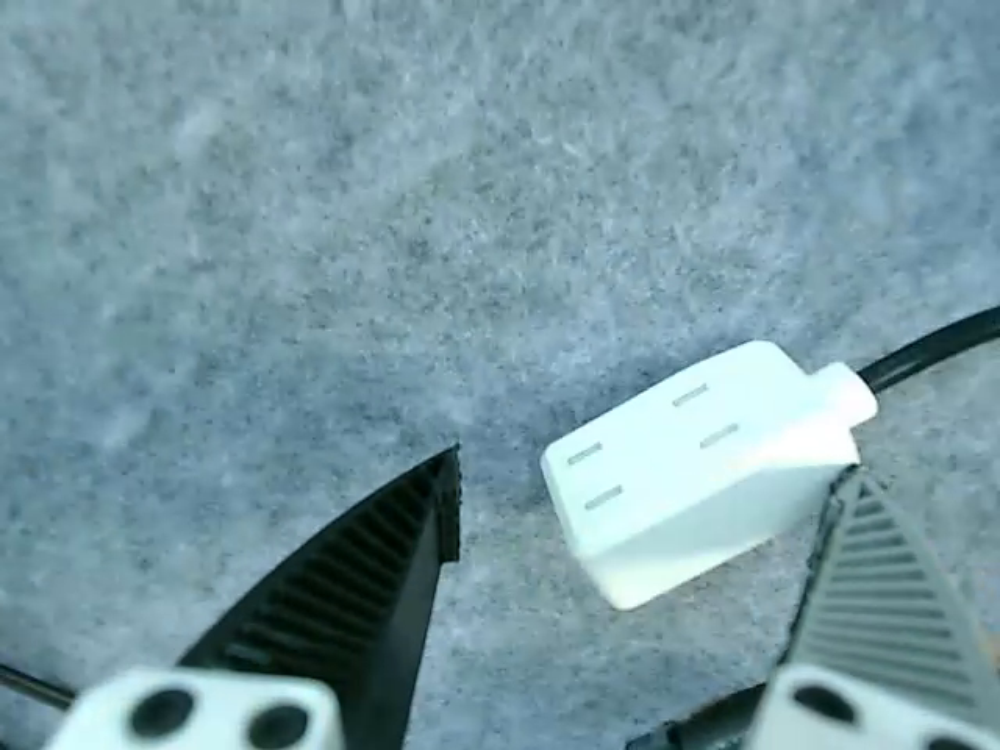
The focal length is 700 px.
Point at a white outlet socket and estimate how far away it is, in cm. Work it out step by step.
Position in the image: (689, 461)
Endpoints: (669, 376), (760, 542)
Size in the image = √((760 − 669)² + (542 − 376)²) = 189 px
True size ≈ 3.4 cm
Depth = focal length × true size / size in the image = 700 × 3.4 / 189 = 12.6 cm
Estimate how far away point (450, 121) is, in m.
0.123
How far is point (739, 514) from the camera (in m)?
0.121
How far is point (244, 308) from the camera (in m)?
0.136
